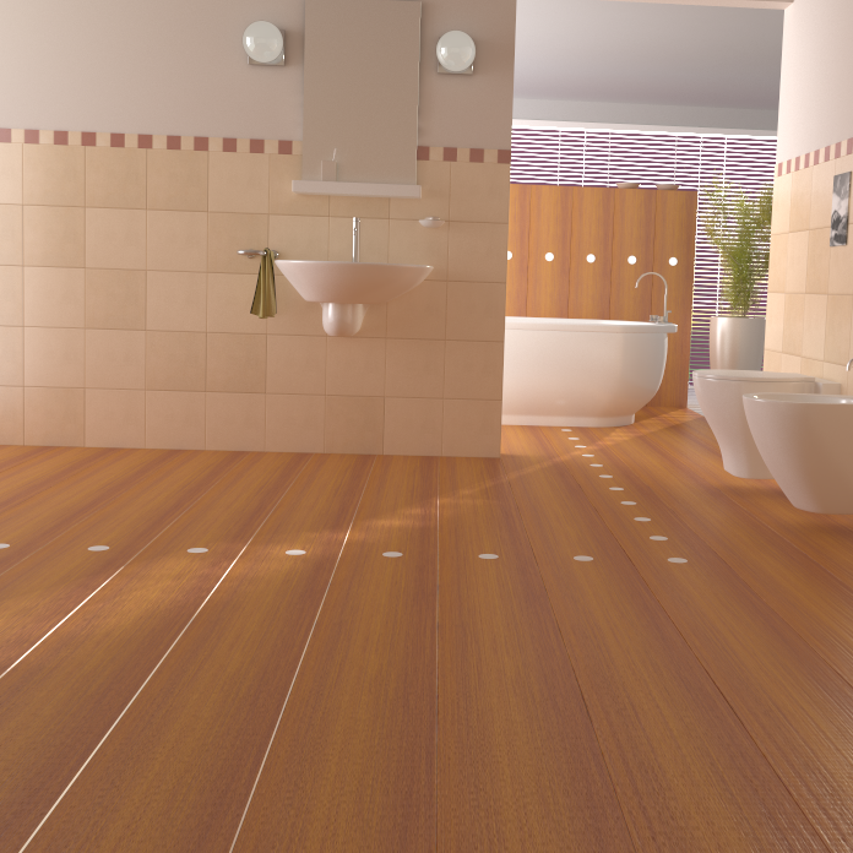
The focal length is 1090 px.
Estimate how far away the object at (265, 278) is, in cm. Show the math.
Edge pixels: (272, 251), (258, 317)
True size ~ 29.2 cm
Apparent size = sqrt((272 - 258)**2 + (317 - 251)**2) = 67 px
Distance = focal length * true size / apparent size = 1090 * 29.2 / 67 = 475.0 cm
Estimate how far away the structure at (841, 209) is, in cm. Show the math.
Edge pixels: (842, 173), (838, 245)
True size ~ 28.1 cm
Apparent size = sqrt((842 - 838)**2 + (245 - 173)**2) = 72 px
Distance = focal length * true size / apparent size = 1090 * 28.1 / 72 = 425.4 cm
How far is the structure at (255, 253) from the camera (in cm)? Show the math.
Edge pixels: (237, 251), (278, 255)
True size ~ 18.0 cm
Apparent size = sqrt((278 - 237)**2 + (255 - 251)**2) = 41 px
Distance = focal length * true size / apparent size = 1090 * 18.0 / 41 = 478.5 cm
